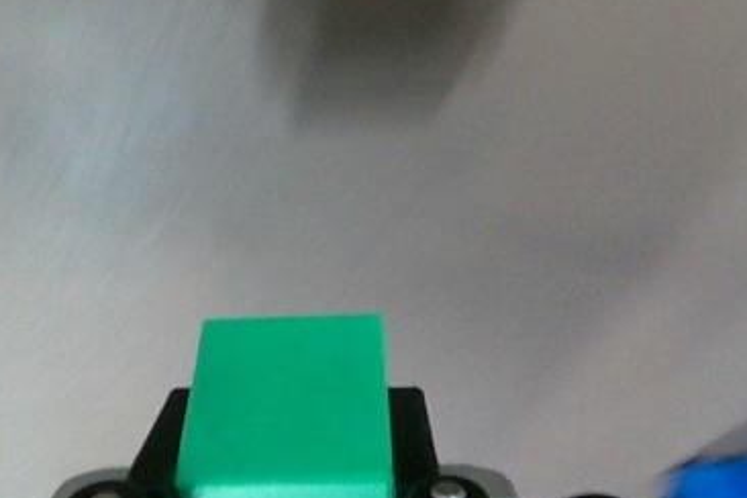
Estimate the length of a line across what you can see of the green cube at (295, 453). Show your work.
Physical span ≈ 3.3 cm
Edges: (178, 456), (390, 452)
Span in the image = √((390 − 178)² + (456 − 452)²) = 212 px
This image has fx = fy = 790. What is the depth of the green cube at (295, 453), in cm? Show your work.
Distance = focal length × physical span ÷ span in the image = 790 × 3.3 ÷ 212 = 12.3 cm
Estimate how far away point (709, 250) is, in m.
0.25
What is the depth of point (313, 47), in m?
0.19
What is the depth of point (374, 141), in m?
0.21
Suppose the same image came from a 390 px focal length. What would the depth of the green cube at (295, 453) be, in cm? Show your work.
Distance = focal length × physical span ÷ span in the image = 390 × 3.3 ÷ 212 = 6.1 cm
